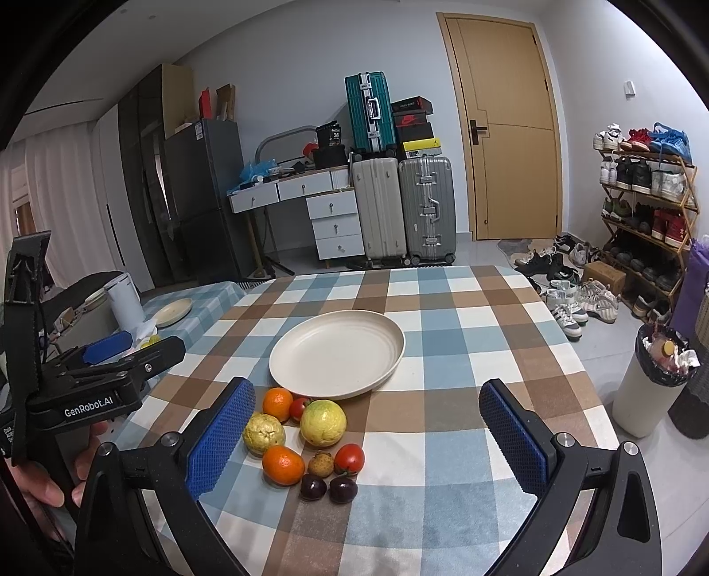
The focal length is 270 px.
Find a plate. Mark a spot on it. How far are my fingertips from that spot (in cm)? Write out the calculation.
Where the fingertips would meet: at (369, 382), depth: about 12.9 cm
Plate: at (338, 355), depth: about 40.2 cm
Forward = object depth - fingertip depth = 40.2 - 12.9 = 27.3 cm
Right of the fingertips: about -4.4 cm
Down from the fingertips: about 3.5 cm
Total distance = sqrt(forward^2 + right^2 + down^2) = sqrt(27.3^2 + (-4.4)^2 + 3.5^2) = 27.9 cm
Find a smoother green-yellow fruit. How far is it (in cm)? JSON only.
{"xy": [323, 421], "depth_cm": 25.1}
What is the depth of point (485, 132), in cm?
174.9
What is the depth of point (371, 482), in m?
0.222
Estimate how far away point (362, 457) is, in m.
0.231
